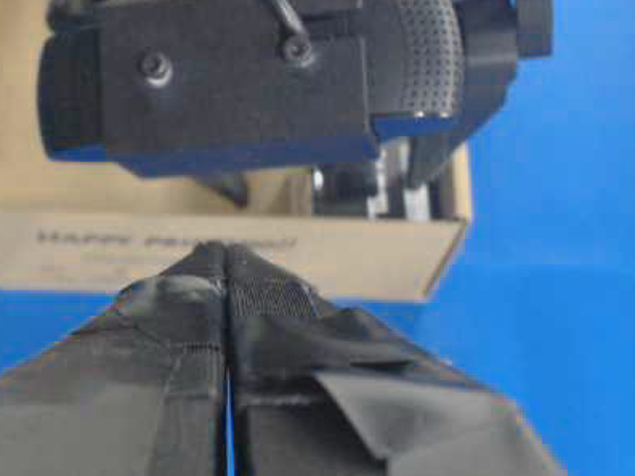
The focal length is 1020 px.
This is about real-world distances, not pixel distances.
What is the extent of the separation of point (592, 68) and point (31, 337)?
0.292 metres

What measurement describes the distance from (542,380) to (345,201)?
0.359 ft

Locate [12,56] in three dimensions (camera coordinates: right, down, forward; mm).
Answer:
(-139, -83, 456)

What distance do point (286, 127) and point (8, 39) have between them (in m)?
0.281

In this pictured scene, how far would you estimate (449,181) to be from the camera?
1.296 feet

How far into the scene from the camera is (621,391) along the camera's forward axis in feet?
1.397

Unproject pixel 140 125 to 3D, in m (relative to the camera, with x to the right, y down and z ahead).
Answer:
(-0.040, -0.025, 0.228)

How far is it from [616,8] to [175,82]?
1.159ft

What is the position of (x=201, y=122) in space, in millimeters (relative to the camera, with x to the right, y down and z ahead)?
(-26, -26, 226)

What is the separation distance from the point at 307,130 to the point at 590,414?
24.5 centimetres

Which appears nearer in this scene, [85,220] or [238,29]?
[238,29]

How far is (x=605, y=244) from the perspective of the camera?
17.97 inches

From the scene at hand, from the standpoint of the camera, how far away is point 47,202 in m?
0.425

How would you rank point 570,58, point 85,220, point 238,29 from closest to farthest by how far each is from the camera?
point 238,29 → point 85,220 → point 570,58

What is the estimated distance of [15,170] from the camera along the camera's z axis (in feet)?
1.410

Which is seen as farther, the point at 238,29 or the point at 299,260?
the point at 299,260

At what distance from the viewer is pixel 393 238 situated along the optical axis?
15.28 inches

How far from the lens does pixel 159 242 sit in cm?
38.3

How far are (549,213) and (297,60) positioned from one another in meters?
0.262

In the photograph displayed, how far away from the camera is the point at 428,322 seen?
0.428 m

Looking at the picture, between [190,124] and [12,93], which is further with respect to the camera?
[12,93]

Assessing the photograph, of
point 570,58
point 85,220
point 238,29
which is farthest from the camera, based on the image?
point 570,58

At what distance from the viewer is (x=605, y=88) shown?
1.628 feet
